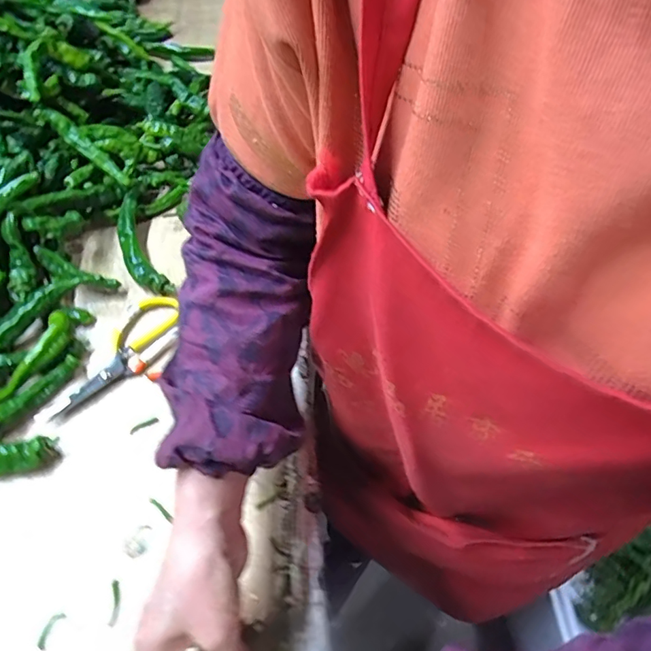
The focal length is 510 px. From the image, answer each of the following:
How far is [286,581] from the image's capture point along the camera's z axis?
40.6cm

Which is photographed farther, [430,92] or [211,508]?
[211,508]

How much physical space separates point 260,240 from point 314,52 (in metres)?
0.14

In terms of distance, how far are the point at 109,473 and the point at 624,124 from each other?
0.46m

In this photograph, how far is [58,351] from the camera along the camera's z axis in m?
0.50

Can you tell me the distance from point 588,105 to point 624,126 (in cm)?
1.3

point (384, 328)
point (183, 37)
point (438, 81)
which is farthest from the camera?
point (183, 37)

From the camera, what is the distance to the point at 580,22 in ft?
0.49

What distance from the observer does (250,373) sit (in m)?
0.34

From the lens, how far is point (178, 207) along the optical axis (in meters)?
0.65

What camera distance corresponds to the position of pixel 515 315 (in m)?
0.22

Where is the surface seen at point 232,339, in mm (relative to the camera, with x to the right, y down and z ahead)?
(-61, 10, 332)

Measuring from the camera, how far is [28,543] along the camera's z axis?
0.43m

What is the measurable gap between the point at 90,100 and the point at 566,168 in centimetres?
70.8

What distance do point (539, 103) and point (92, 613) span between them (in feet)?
1.48

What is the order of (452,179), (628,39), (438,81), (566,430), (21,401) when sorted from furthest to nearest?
(21,401)
(566,430)
(452,179)
(438,81)
(628,39)

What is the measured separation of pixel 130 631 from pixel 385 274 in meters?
0.34

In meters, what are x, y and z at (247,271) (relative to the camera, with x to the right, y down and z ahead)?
(-0.053, -0.037, 0.344)

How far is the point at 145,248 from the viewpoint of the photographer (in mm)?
639

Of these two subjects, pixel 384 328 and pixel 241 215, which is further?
pixel 241 215

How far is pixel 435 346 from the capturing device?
255 mm

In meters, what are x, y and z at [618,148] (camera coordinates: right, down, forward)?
(0.090, -0.054, 0.156)
